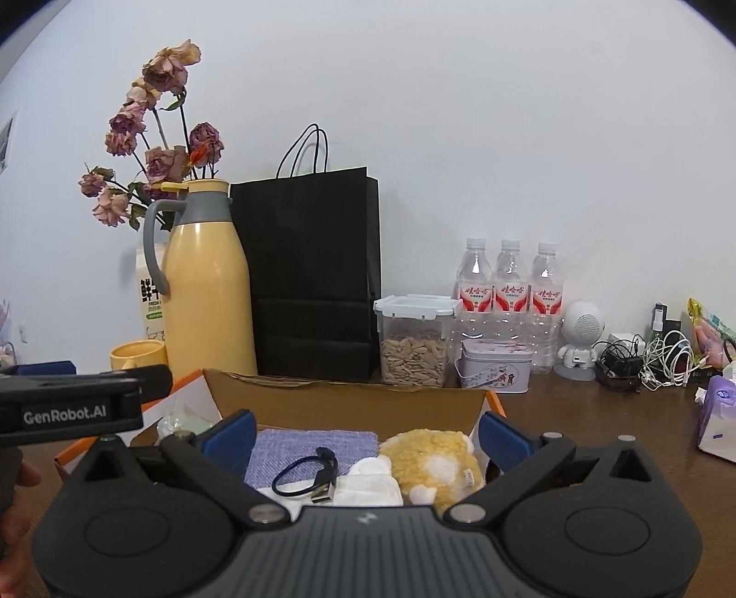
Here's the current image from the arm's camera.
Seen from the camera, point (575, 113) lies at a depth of 454 mm.
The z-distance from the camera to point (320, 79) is 527 mm.
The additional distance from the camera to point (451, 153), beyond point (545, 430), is 162 mm.
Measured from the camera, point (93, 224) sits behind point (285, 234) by 199 mm.
